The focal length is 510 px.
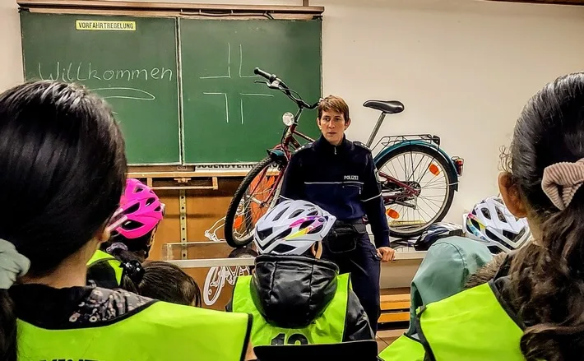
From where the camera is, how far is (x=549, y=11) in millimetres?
4395

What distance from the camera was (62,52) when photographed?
3684 millimetres

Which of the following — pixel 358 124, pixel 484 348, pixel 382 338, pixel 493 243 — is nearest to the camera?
pixel 484 348

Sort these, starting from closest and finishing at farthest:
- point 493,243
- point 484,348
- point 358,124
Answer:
1. point 484,348
2. point 493,243
3. point 358,124

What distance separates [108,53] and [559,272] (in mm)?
3642

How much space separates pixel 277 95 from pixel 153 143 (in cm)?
102

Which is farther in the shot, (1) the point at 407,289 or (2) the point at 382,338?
(1) the point at 407,289

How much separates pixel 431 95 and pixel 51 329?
3934 mm

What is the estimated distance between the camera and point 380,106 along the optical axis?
3756 millimetres

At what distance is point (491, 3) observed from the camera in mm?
4309

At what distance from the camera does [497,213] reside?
1.40m

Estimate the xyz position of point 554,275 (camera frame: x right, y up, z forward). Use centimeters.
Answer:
(38, -14, 73)

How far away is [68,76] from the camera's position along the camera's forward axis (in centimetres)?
372

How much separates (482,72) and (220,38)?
7.27 feet

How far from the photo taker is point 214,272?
3.95 m

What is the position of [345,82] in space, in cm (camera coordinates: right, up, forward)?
(43, 79, 410)

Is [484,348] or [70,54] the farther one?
[70,54]

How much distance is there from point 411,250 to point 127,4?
275 centimetres

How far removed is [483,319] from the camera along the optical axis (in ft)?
2.44

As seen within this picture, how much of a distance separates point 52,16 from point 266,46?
61.2 inches

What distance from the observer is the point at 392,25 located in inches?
163

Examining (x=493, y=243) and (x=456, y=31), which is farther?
(x=456, y=31)

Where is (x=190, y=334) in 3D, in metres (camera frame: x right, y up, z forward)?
(-0.15, -0.22, 0.73)
